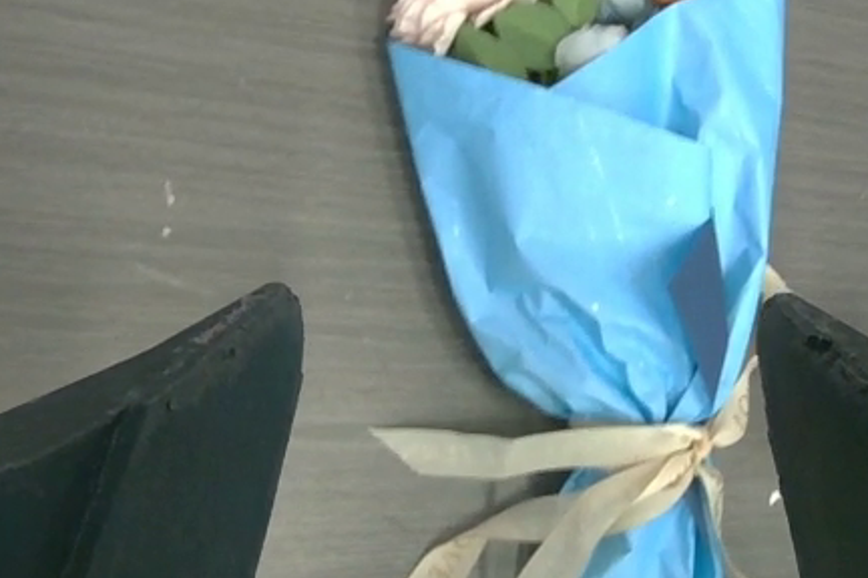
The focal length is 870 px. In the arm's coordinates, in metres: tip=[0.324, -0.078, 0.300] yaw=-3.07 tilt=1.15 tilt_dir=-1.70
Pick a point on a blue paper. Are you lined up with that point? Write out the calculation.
Blue paper: pixel (595, 177)
Going straight down, the gripper lands at: (271, 366)
Gap right in the picture ~ 0.128 m
Gap up in the picture ~ 0.086 m
Picture right, in the arm's axes = (cos(yaw), sin(yaw)) = (cos(-3.07), sin(-3.07)) = (-0.997, -0.072)
Picture up, in the arm's axes = (-sin(yaw), cos(yaw)) = (0.072, -0.997)
Move = gap right * picture right + gap up * picture up = 0.128 * (-0.997, -0.072) + 0.086 * (0.072, -0.997) = (-0.121, -0.095) m
Goal = tip + move = (0.324, -0.078) + (-0.121, -0.095) = (0.203, -0.173) m
Length of the move = sqrt((-0.121)**2 + (-0.095)**2) = 0.154 m
Lined up (within 0.02 m)? 0.154 >= 0.02, so no
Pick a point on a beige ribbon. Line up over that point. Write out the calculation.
Beige ribbon: pixel (656, 454)
Going straight down, the gripper lands at: (271, 366)
Gap right in the picture ~ 0.168 m
Gap up in the picture ~ -0.038 m
Picture right, in the arm's axes = (cos(yaw), sin(yaw)) = (cos(-3.07), sin(-3.07)) = (-0.997, -0.072)
Picture up, in the arm's axes = (-sin(yaw), cos(yaw)) = (0.072, -0.997)
Move = gap right * picture right + gap up * picture up = 0.168 * (-0.997, -0.072) + (-0.038) * (0.072, -0.997) = (-0.170, 0.026) m
Goal = tip + move = (0.324, -0.078) + (-0.170, 0.026) = (0.154, -0.052) m
Length of the move = sqrt((-0.170)**2 + 0.026**2) = 0.172 m
Already lined up (within 0.02 m)? 0.172 >= 0.02, so no
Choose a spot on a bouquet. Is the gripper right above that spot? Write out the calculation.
Bouquet: pixel (585, 51)
Going straight down, the gripper lands at: (271, 366)
Gap right in the picture ~ 0.126 m
Gap up in the picture ~ 0.150 m
Picture right, in the arm's axes = (cos(yaw), sin(yaw)) = (cos(-3.07), sin(-3.07)) = (-0.997, -0.072)
Picture up, in the arm's axes = (-sin(yaw), cos(yaw)) = (0.072, -0.997)
Move = gap right * picture right + gap up * picture up = 0.126 * (-0.997, -0.072) + 0.150 * (0.072, -0.997) = (-0.115, -0.159) m
Goal = tip + move = (0.324, -0.078) + (-0.115, -0.159) = (0.209, -0.237) m
Length of the move = sqrt((-0.115)**2 + (-0.159)**2) = 0.196 m
Lined up (within 0.02 m)? 0.196 >= 0.02, so no
